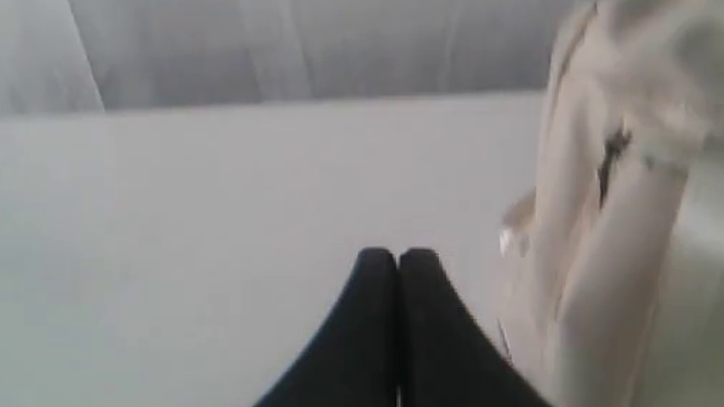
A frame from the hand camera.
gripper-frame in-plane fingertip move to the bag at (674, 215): Right by 10 centimeters / down by 5 centimeters.
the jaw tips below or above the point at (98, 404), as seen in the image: Above.
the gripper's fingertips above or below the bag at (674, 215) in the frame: Below.
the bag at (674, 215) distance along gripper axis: 12 centimeters.
